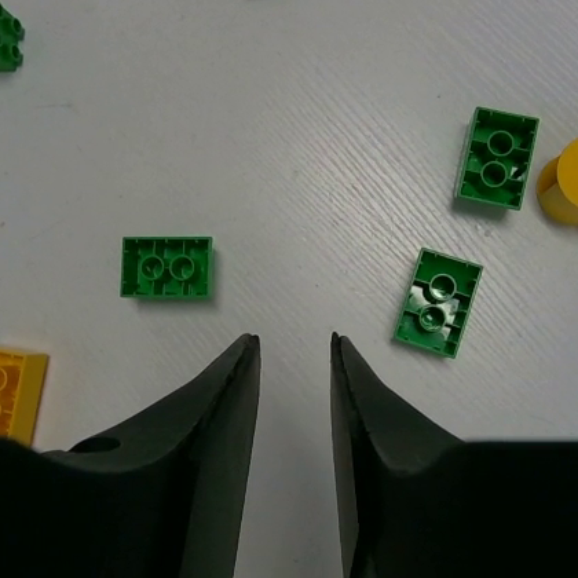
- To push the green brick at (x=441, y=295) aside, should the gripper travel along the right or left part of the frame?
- Right
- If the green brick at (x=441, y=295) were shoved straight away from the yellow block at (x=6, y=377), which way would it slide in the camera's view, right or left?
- Right
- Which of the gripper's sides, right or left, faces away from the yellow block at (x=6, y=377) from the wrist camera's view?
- Right
